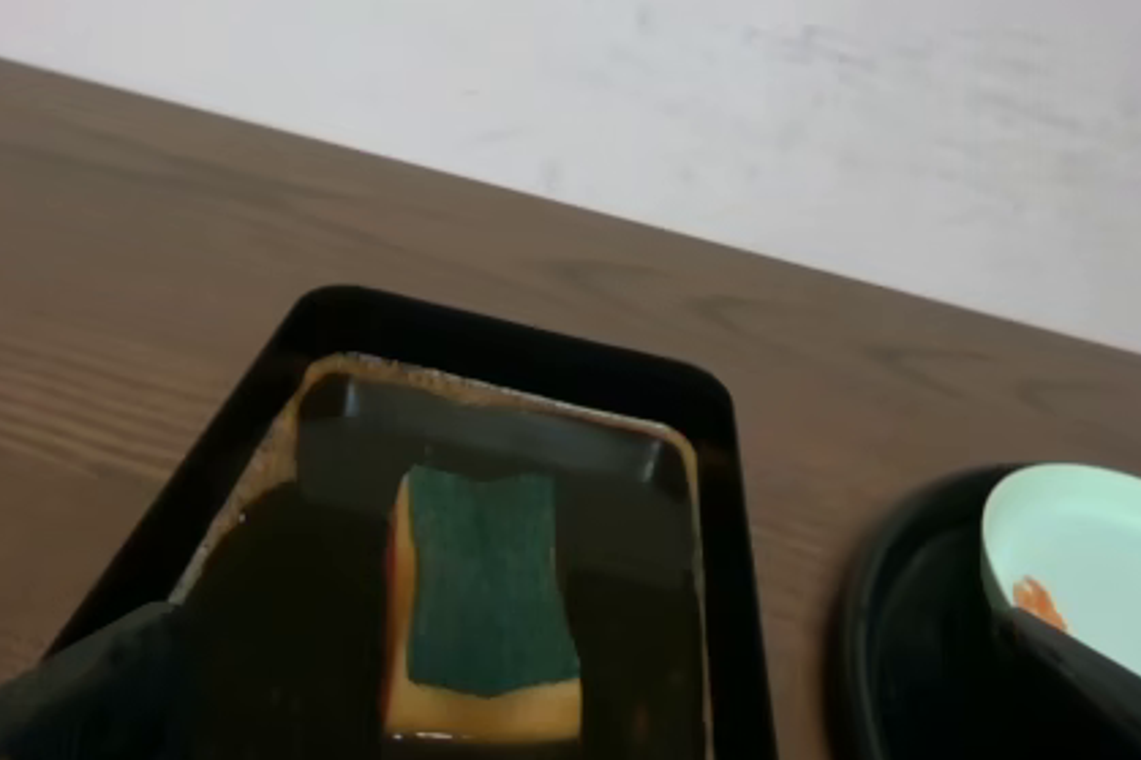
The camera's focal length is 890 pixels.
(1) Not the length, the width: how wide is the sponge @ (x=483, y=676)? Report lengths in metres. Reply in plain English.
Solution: The breadth of the sponge @ (x=483, y=676) is about 0.053 metres.
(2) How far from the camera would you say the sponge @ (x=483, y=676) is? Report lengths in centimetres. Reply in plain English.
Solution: Looking through the camera, the sponge @ (x=483, y=676) is about 25.0 centimetres away.
